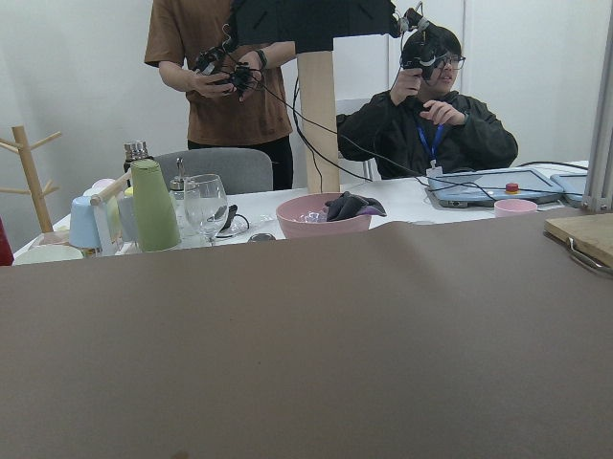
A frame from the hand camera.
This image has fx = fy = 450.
Along the camera's viewing axis, point column 191, row 159 is 1.423 m out.
Along the camera's viewing axis, point column 15, row 380 is 0.434 m out.
Looking through the camera, point column 522, row 81 is about 2.620 m away.
The estimated depth of point column 219, row 400 from the camera is 0.386 m.
The camera is separated from point column 440, row 350 by 0.426 m.
In this image, the depth of point column 92, row 414 is roughly 0.381 m.
